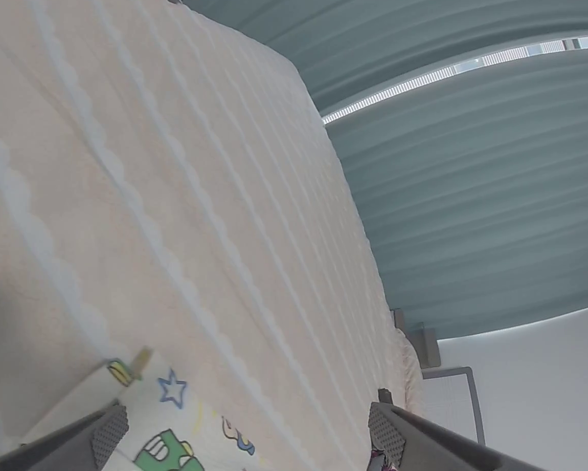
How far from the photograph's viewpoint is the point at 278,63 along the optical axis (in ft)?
2.617

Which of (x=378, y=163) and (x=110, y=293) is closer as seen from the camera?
(x=110, y=293)

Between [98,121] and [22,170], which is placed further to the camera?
[98,121]

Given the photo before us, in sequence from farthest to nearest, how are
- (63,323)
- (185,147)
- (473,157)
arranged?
(473,157)
(185,147)
(63,323)

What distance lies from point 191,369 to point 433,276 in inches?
73.14

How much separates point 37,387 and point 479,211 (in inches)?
72.33

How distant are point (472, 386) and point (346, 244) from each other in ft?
5.034

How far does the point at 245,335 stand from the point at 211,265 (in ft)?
0.251

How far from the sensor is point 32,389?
0.239 feet

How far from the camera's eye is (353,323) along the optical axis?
619 mm

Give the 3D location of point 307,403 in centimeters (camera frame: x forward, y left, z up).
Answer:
(31.1, -2.5, -22.0)

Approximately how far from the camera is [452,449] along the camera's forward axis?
0.050 m

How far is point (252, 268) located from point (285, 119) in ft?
1.474

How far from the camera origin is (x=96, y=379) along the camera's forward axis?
105mm

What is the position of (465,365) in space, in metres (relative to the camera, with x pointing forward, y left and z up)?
(1.587, -1.243, -0.850)

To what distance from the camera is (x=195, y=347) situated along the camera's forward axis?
7.07 inches

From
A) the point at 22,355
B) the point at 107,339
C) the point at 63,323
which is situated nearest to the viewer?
the point at 22,355

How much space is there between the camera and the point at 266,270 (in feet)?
1.036

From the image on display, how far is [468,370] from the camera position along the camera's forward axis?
153.2cm

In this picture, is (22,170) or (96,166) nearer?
(22,170)

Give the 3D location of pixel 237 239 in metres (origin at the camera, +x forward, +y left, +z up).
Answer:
(0.280, 0.060, -0.004)

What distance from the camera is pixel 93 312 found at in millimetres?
119

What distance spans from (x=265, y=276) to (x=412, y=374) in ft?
4.572
